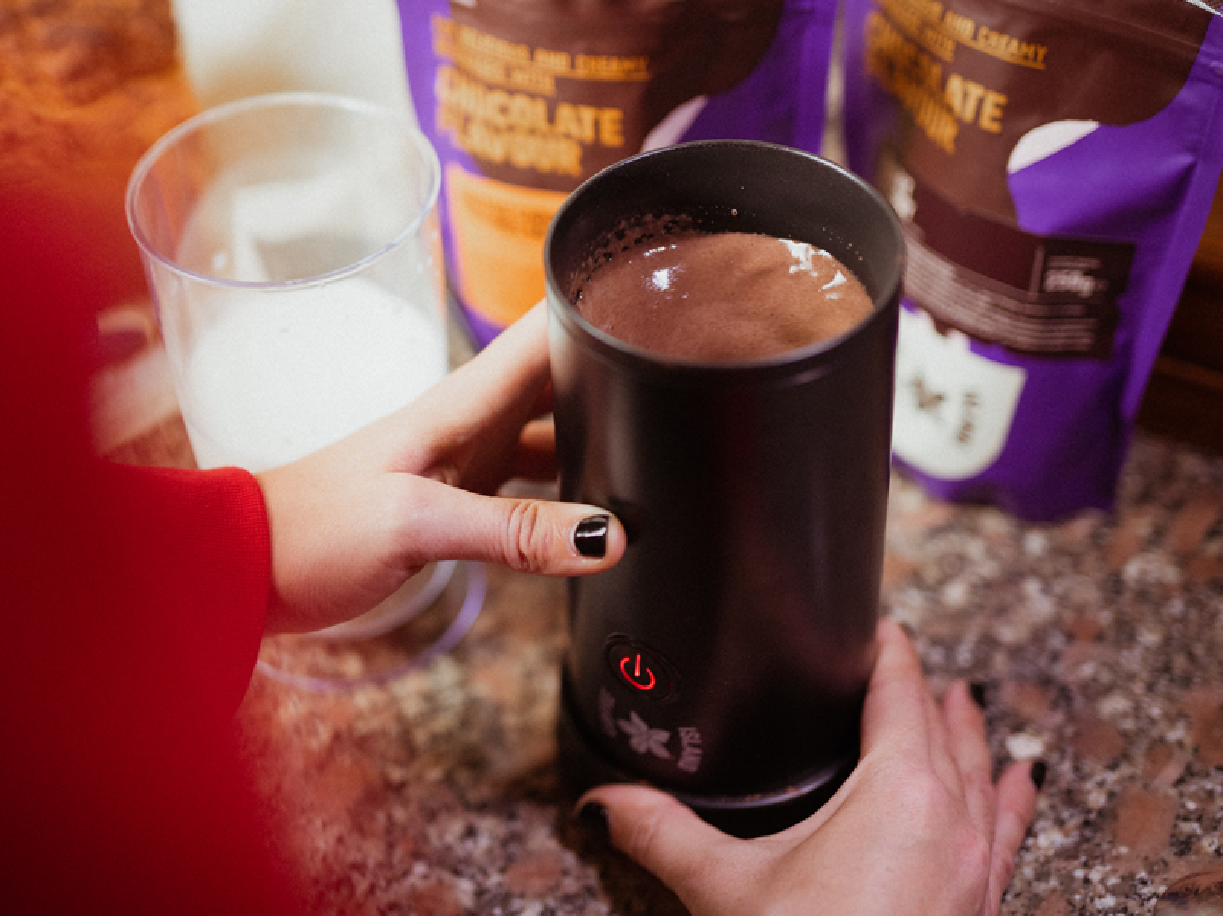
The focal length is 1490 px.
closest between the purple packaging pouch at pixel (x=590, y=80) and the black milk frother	black milk frother
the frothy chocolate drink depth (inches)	14.4
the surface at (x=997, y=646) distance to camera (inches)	19.5
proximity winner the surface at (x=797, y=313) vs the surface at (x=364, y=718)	surface at (x=797, y=313)
